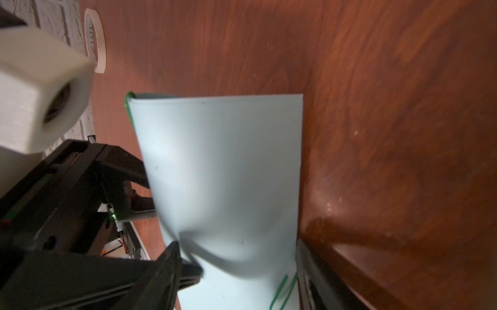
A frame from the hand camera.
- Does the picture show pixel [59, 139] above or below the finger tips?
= above
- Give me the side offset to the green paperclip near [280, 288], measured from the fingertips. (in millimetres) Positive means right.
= 25
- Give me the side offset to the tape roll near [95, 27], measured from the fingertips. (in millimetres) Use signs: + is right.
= -219
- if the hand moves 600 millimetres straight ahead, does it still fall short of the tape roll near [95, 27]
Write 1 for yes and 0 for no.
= 0
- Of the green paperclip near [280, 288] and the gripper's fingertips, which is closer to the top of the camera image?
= the gripper's fingertips
